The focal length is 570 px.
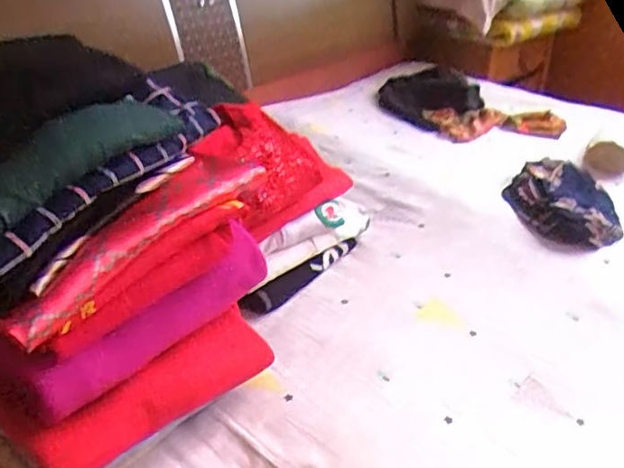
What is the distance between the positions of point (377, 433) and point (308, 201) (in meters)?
0.348

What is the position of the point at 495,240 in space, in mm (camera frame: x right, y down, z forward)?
(297, 11, 906)

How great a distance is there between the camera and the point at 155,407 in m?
0.574

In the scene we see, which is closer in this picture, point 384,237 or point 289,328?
point 289,328

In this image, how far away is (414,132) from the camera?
4.359 feet

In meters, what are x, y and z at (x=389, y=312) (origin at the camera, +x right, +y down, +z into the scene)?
(0.110, 0.110, 0.798)

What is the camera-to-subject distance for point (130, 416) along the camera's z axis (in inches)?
21.87

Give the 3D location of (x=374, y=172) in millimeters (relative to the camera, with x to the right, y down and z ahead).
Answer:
(119, -118, 1080)

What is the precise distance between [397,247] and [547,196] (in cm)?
28.5

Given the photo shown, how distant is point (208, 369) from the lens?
0.626 meters

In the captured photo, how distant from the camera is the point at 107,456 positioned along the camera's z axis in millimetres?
535

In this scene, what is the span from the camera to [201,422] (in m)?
0.656

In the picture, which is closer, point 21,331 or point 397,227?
point 21,331

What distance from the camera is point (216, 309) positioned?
2.133 feet

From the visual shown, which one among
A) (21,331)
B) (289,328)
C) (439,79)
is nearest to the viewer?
(21,331)

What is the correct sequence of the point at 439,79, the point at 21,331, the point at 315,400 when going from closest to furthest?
the point at 21,331 < the point at 315,400 < the point at 439,79

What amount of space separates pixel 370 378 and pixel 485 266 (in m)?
0.290

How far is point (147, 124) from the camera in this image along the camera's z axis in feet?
2.061

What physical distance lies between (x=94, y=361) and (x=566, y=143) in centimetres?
109.4

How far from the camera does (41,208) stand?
19.90 inches

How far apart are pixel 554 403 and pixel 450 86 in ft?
3.056

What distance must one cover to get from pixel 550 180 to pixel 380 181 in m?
0.309

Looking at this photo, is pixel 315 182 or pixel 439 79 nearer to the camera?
pixel 315 182
